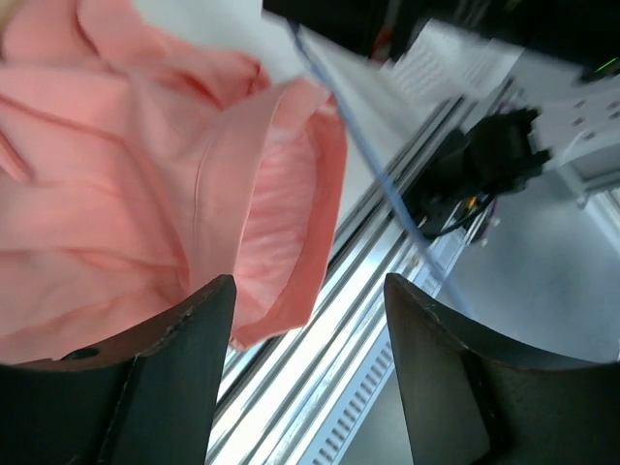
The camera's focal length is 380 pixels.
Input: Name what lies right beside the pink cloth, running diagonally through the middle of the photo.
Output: Silver metal rails
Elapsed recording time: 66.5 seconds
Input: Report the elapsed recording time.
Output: 66.5 seconds
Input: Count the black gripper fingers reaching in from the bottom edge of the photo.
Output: There are two black gripper fingers.
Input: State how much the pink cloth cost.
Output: Can't tell from the photo.
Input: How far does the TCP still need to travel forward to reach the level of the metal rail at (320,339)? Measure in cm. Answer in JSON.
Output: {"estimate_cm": 8.9}
